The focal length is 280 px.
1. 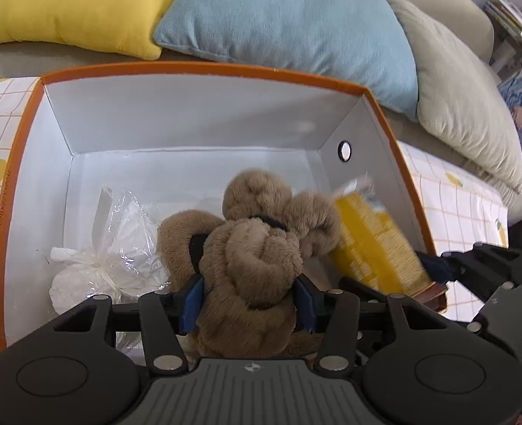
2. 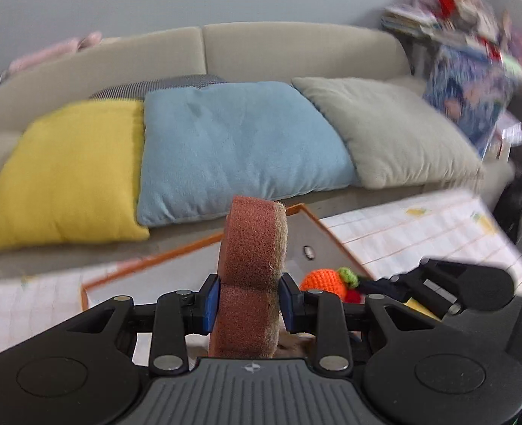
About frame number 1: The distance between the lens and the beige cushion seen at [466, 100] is 38 cm.
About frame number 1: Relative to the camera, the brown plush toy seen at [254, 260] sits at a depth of 13 cm.
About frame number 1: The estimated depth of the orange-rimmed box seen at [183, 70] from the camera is 19 cm.
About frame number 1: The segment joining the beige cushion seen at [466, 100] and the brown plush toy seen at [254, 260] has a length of 50 cm.
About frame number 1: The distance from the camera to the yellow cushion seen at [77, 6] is 24 cm.
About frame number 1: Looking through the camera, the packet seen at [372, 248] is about 18 cm away.
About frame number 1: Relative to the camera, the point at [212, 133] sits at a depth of 27 cm.
